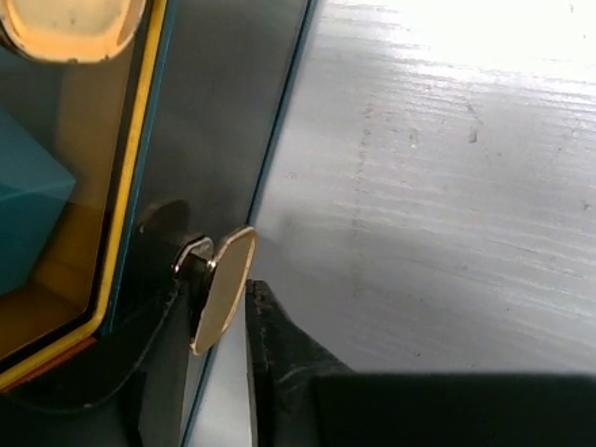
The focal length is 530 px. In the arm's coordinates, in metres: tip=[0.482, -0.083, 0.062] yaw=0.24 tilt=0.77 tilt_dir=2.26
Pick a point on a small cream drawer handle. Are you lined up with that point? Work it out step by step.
Small cream drawer handle: at (224, 274)
Going straight down, the gripper lands at: (217, 291)
Error right in the image ≈ 0.000 m
Error up in the image ≈ 0.003 m
Image right, in the arm's axes = (cos(yaw), sin(yaw)) = (cos(0.24), sin(0.24)) = (0.971, 0.238)
Image up, in the arm's axes = (-sin(yaw), cos(yaw)) = (-0.238, 0.971)
Move = error right × image right + error up × image up = 0.000 × (0.971, 0.238) + 0.003 × (-0.238, 0.971) = (-0.001, 0.003) m
New position = tip + move = (0.482, -0.083) + (-0.001, 0.003) = (0.481, -0.080) m
Distance to move = √((-0.001)² + 0.003²) = 0.003 m
Lined up (within 0.02 m)? 0.003 < 0.02, so yes
